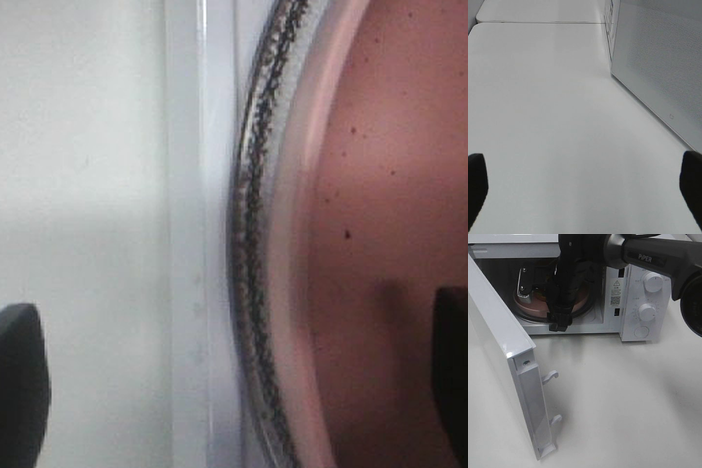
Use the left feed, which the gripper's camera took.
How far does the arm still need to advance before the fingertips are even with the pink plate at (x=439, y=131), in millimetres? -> 50 millimetres.
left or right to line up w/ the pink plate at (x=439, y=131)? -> Right.
